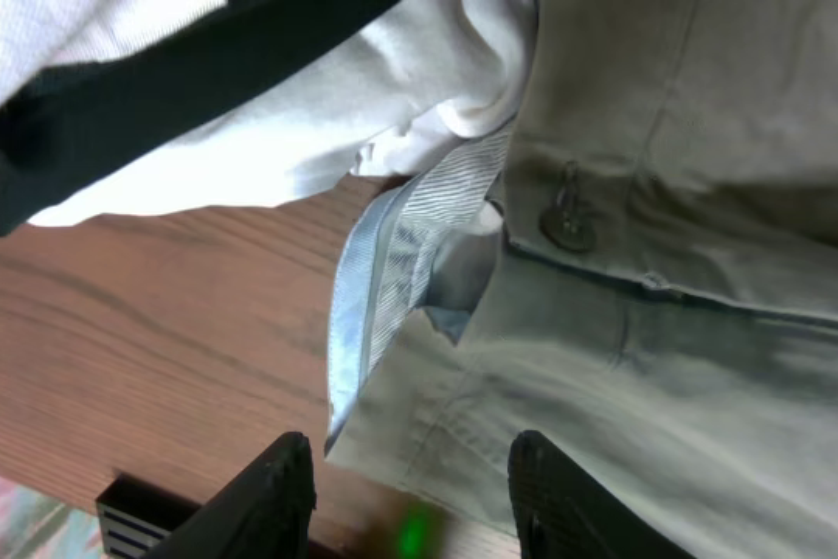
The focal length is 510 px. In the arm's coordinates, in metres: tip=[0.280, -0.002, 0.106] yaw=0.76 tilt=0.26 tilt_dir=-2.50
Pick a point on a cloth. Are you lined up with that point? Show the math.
Cloth: pixel (436, 61)
Where the gripper would land: (483, 253)
Offset right in the image ≈ -0.013 m
Offset up in the image ≈ 0.068 m
Image right, in the arm's axes = (cos(yaw), sin(yaw)) = (cos(0.76), sin(0.76)) = (0.725, 0.689)
Image up, in the arm's axes = (-sin(yaw), cos(yaw)) = (-0.689, 0.725)
Move = offset right · image right + offset up · image up = -0.013 · (0.725, 0.689) + 0.068 · (-0.689, 0.725) = (-0.056, 0.040) m
New position = tip + move = (0.280, -0.002) + (-0.056, 0.040) = (0.224, 0.038) m
Length of the move = √((-0.056)² + 0.040²) = 0.069 m
Lined up (within 0.02 m)? 0.069 ≥ 0.02, so no
